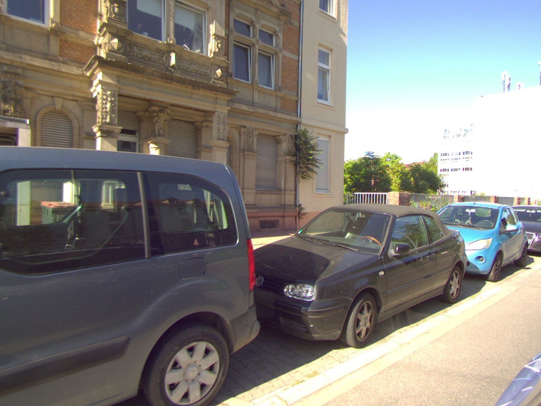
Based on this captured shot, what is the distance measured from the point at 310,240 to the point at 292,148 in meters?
9.11

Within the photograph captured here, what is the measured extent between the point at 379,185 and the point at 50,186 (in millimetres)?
37417

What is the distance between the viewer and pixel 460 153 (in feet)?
256

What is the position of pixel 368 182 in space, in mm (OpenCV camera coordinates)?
(10541, -2121, 36345)

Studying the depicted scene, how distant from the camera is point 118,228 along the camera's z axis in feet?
6.67

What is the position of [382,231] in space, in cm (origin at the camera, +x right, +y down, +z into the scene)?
(136, 33, 407)

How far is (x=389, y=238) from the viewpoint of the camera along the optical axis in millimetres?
4007

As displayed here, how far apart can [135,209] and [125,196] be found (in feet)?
0.38

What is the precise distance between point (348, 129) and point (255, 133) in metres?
5.19

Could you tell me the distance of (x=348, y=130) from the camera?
601 inches

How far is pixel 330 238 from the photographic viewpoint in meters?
4.32

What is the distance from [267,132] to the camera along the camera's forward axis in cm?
1286

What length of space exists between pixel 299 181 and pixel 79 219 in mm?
11859

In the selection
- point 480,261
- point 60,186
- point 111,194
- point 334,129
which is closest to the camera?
point 60,186

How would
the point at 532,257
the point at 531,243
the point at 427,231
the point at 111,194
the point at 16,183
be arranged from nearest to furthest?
1. the point at 16,183
2. the point at 111,194
3. the point at 427,231
4. the point at 531,243
5. the point at 532,257

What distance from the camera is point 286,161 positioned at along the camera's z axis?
13.2 m

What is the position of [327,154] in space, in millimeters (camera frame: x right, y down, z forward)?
(2542, -2042, 14865)

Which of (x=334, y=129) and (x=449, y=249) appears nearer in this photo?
(x=449, y=249)

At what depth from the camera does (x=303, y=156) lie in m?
13.5

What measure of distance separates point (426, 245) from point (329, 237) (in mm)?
1330

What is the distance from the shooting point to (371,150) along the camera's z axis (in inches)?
1431

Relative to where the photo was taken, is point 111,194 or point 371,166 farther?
point 371,166

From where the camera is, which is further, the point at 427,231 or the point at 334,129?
the point at 334,129
